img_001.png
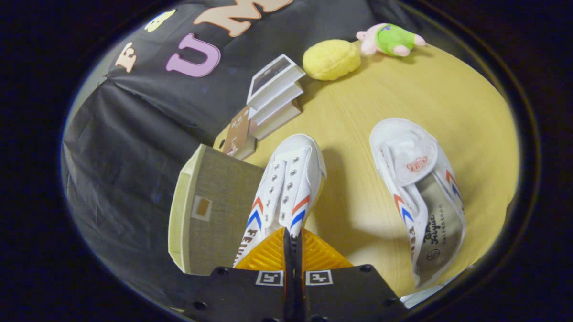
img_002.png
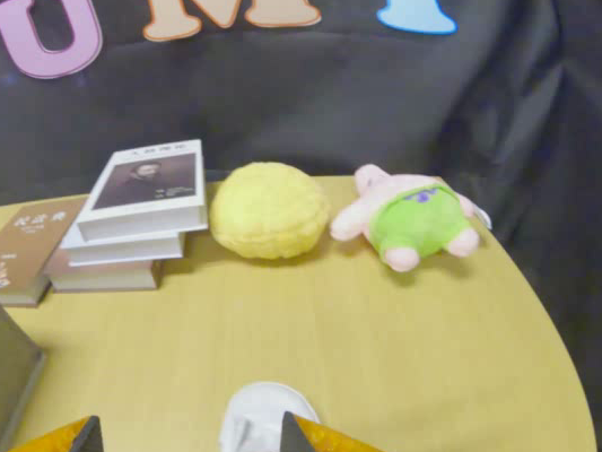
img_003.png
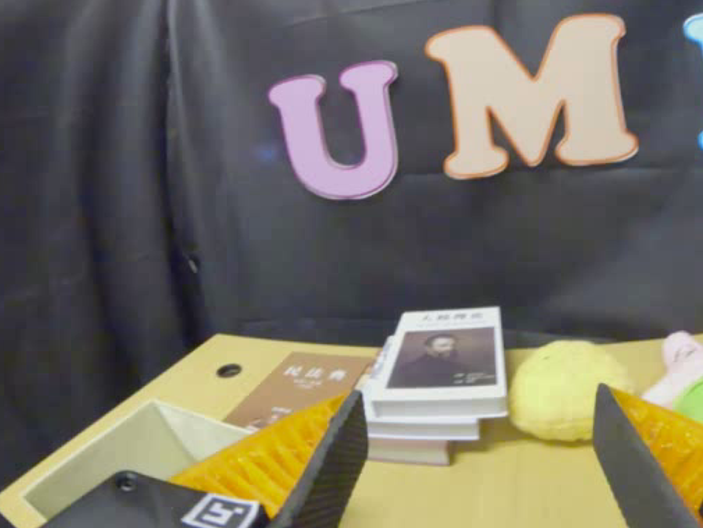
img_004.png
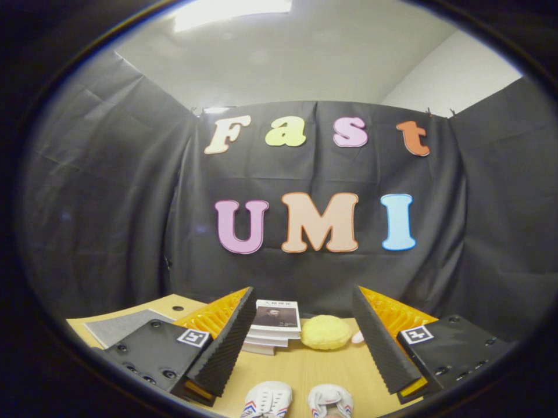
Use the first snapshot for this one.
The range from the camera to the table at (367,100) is 26.6 cm.
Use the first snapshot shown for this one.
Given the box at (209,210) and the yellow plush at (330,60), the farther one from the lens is the yellow plush.
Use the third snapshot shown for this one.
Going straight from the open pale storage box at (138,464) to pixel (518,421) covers 49.4 cm.
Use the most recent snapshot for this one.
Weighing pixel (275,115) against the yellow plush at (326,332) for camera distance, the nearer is the yellow plush at (326,332).
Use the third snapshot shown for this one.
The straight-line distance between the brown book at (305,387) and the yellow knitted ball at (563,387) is 41.3 cm.
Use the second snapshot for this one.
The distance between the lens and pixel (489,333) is 40.8 cm.
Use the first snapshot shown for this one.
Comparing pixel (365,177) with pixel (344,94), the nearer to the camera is pixel (365,177).
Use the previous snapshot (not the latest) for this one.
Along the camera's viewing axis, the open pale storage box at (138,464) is 47.4 cm out.
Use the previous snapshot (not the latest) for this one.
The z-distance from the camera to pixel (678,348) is 55.2 cm.
